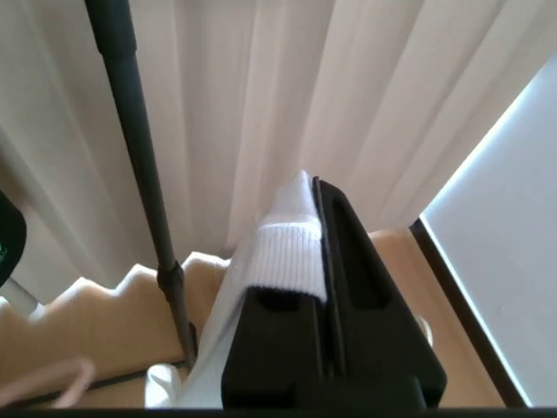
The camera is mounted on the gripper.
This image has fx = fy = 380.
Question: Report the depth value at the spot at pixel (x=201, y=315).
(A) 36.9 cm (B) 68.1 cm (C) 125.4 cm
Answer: (C)

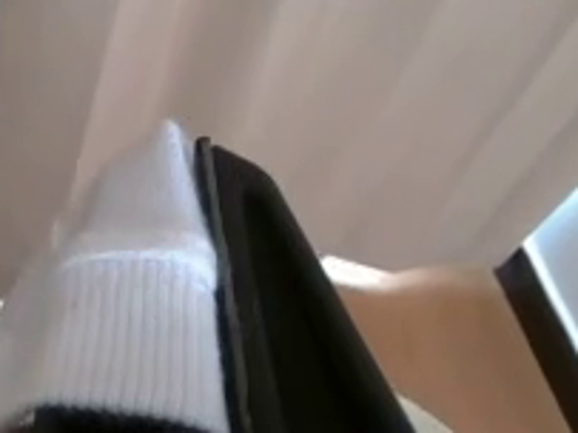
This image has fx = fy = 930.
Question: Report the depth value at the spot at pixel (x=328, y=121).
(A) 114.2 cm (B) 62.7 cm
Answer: (A)

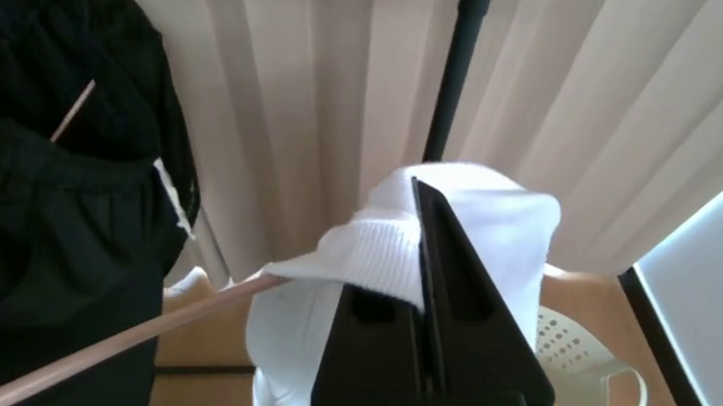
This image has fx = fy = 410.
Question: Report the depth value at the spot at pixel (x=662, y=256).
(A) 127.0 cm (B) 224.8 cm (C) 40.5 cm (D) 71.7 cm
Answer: (A)

